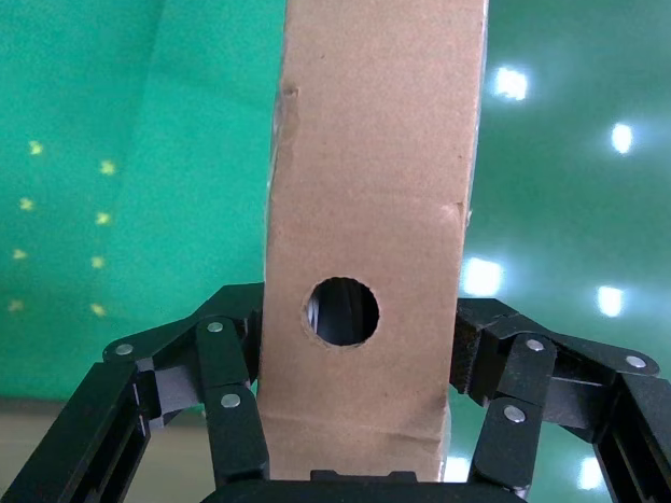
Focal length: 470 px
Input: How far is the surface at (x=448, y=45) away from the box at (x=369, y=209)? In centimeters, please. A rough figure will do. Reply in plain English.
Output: The vector from the surface at (x=448, y=45) to the box at (x=369, y=209) has a length of 4 centimeters.
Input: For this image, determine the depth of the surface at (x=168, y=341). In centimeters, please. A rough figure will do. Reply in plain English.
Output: From the viewpoint of this photo, the surface at (x=168, y=341) is 11 centimeters away.
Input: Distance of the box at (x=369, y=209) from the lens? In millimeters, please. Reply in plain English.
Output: The box at (x=369, y=209) is at a depth of 117 millimeters.
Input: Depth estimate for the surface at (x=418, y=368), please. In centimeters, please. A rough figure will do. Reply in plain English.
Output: The range from the camera to the surface at (x=418, y=368) is 12 centimeters.
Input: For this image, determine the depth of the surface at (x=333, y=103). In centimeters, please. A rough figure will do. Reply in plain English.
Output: The camera is separated from the surface at (x=333, y=103) by 12 centimeters.
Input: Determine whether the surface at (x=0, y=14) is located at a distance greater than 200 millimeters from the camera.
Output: Yes
